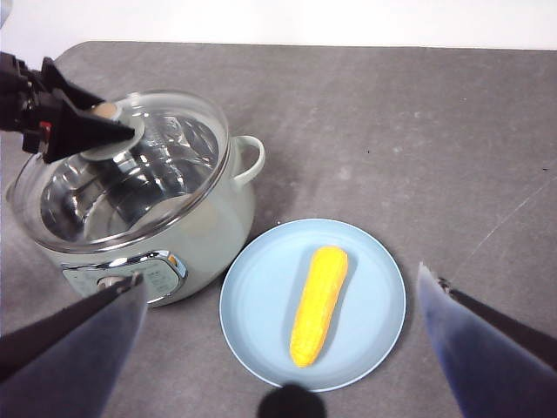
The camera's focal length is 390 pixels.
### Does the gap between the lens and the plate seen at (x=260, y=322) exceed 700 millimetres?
No

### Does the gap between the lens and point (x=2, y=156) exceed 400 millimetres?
Yes

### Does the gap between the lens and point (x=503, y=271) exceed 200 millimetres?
Yes

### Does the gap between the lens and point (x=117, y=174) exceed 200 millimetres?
Yes

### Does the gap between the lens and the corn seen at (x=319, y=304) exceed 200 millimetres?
Yes

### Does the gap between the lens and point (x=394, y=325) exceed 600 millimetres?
No

